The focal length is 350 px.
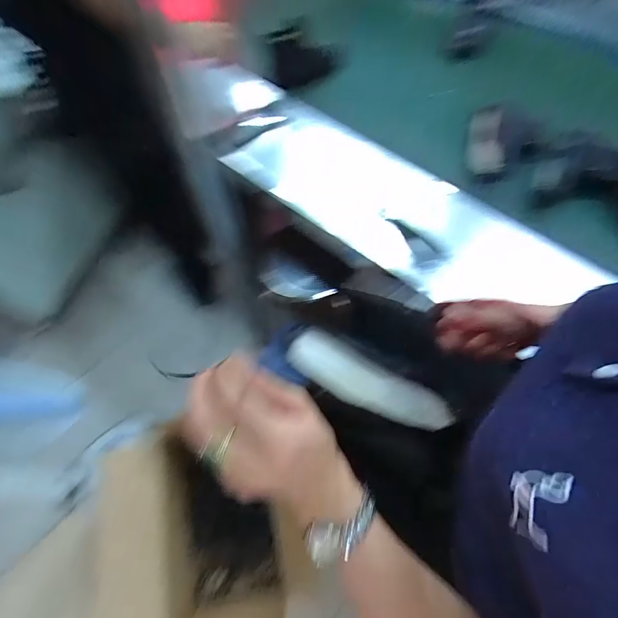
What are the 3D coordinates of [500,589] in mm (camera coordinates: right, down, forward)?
(174, 255, 317)

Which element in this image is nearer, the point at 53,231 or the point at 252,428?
the point at 252,428

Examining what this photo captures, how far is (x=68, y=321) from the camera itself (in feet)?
4.349

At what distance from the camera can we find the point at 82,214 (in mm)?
1168

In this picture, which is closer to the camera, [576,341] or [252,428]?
[252,428]

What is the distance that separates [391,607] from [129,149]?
3.274ft

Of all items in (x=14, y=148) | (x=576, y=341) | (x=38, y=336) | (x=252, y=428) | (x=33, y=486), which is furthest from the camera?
(x=38, y=336)

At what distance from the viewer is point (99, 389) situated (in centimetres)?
135.9

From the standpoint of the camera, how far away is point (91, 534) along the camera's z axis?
1.368 metres

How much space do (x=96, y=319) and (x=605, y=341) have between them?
1.489 meters

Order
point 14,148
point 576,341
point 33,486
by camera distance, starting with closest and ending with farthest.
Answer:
point 576,341, point 33,486, point 14,148

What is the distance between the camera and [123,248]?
1213 mm

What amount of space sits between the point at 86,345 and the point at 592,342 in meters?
1.536

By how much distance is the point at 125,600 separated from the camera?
1.307 meters

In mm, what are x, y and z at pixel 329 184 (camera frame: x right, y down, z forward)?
(58, -354, 987)

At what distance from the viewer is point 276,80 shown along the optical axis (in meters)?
1.173

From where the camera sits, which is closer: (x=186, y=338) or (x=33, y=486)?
(x=33, y=486)

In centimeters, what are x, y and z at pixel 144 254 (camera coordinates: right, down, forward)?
(-58.4, -19.4, 123.5)

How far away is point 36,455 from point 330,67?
53.18 inches

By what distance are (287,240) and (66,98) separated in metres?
0.614

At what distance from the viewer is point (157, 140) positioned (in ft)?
2.629

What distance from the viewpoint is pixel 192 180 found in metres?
0.911

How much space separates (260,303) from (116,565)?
3.817 ft
